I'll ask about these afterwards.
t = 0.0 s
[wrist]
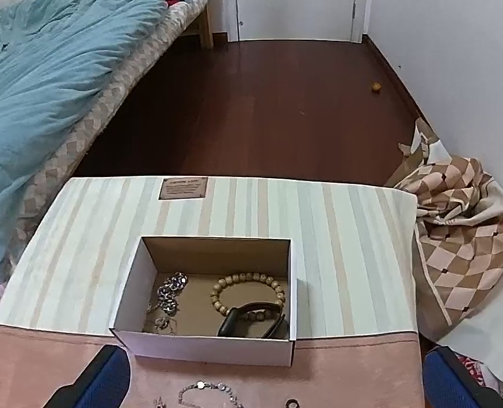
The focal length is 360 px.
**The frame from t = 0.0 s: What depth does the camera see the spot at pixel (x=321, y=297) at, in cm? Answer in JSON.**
{"answer_cm": 40.4}

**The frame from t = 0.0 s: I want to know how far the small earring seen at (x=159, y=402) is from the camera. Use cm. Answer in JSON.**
{"answer_cm": 32.1}

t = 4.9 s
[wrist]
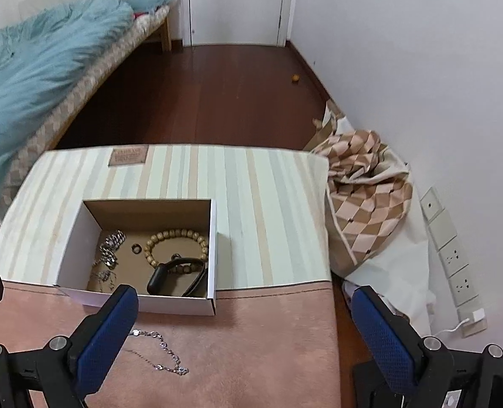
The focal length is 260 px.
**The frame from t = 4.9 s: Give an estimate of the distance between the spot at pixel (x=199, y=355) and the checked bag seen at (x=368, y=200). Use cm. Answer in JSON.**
{"answer_cm": 65.4}

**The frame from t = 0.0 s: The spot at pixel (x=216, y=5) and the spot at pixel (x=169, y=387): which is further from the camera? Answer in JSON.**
{"answer": "spot at pixel (x=216, y=5)"}

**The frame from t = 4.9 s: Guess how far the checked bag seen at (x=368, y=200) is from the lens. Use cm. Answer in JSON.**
{"answer_cm": 72.9}

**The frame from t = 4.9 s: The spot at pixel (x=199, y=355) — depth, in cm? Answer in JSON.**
{"answer_cm": 25.3}

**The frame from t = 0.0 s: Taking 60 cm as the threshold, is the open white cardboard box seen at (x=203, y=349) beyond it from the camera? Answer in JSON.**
{"answer": false}

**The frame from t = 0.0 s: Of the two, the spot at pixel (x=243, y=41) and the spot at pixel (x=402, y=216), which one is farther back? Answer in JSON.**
{"answer": "spot at pixel (x=243, y=41)"}

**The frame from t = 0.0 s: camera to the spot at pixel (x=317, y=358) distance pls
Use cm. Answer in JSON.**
{"answer_cm": 35.0}

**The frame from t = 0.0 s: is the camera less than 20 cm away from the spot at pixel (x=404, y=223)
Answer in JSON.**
{"answer": false}

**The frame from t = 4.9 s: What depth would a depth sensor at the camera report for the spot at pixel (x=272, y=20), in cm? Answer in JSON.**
{"answer_cm": 191.6}

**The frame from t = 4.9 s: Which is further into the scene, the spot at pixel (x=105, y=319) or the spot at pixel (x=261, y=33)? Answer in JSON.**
{"answer": "spot at pixel (x=261, y=33)"}

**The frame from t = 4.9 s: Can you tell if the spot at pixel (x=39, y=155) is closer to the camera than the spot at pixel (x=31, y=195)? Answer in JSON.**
{"answer": false}

